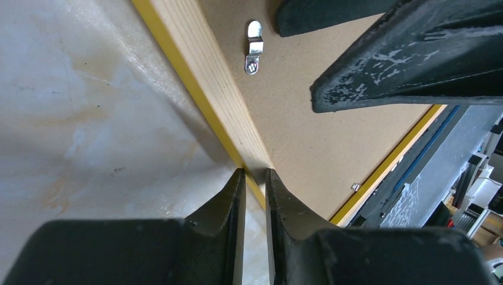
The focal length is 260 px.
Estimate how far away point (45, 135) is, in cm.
9.1
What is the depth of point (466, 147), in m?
0.650
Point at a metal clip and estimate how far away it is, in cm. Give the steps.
Pixel: (255, 41)
Endpoints: (252, 74), (256, 20)
Span in the image = sqrt((256 - 252)**2 + (74 - 20)**2) = 54 px
Actual span ~ 2.4 cm
Depth = focal length * actual span / span in the image = 260 * 2.4 / 54 = 11.6 cm
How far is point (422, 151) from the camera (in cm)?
41.4
